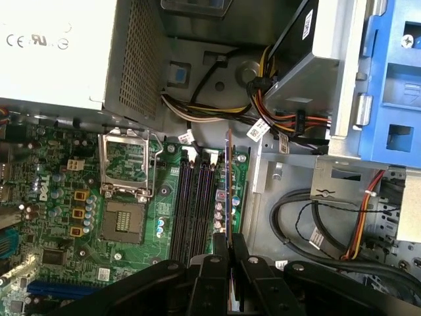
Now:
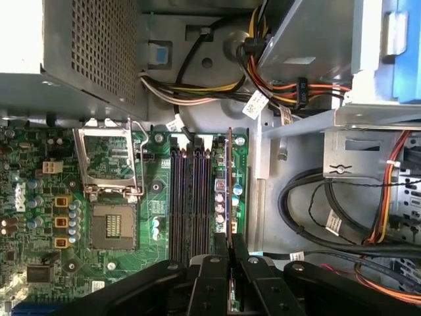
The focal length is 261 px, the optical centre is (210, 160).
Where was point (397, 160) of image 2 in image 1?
[374, 191]
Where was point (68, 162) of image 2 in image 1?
[89, 162]
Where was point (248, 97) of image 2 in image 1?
[252, 121]
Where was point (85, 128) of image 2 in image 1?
[109, 135]
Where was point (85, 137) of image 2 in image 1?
[107, 142]
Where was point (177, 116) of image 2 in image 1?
[189, 131]
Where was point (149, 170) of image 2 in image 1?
[159, 176]
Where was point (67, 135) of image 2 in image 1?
[90, 138]
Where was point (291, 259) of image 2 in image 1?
[276, 266]
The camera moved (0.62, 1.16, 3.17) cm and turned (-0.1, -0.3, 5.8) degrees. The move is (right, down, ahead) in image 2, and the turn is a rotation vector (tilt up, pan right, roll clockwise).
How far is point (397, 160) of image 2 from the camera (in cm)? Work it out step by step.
In image 1: (374, 191)
Lens distortion: small
With the camera's turn undone = (374, 191) rotated by (0.1, 0.3, -5.8) degrees = (378, 174)
Parallax in x = 378 − 397 = -19 px
Pixels from centre = 378 − 210 = 168 px
Depth = (focal length × move right − pixels from centre × move ahead) ÷ parallax = (261 × 0.62 − 168 × 3.17) ÷ (-19) = (161.82 − 532.56) ÷ (-19) = -370.74 ÷ (-19) = 19.5 cm
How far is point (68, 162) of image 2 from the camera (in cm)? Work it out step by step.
In image 1: (89, 162)
Lens distortion: small
With the camera's turn undone = (89, 162) rotated by (0.1, 0.3, -5.8) degrees = (91, 174)
Parallax in x = 91 − 68 = 23 px
Pixels from centre = 91 − 210 = -119 px
Depth = (focal length × move right − pixels from centre × move ahead) ÷ parallax = (261 × 0.62 − (-119) × 3.17) ÷ 23 = (161.82 − (-377.23)) ÷ 23 = 539.05 ÷ 23 = 23.4 cm
